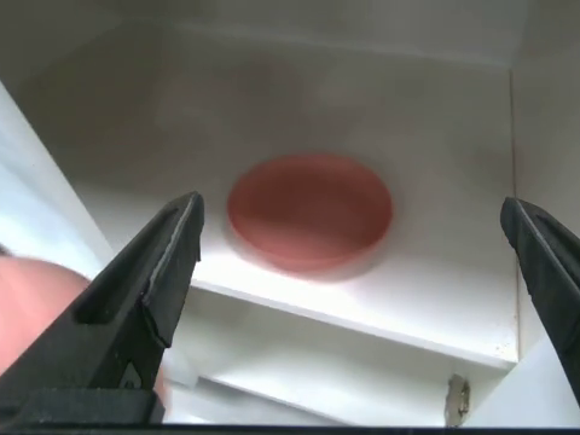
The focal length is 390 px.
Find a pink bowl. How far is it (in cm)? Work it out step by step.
Position in the image: (309, 199)
Edge pixels: (228, 213), (392, 213)
Size in pixels = 392 - 228 = 164 px
Actual size: about 17.3 cm
Depth = focal length * actual size / size in pixels = 390 * 17.3 / 164 = 41.1 cm
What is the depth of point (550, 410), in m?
0.27
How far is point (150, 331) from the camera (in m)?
0.09
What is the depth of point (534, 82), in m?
0.51
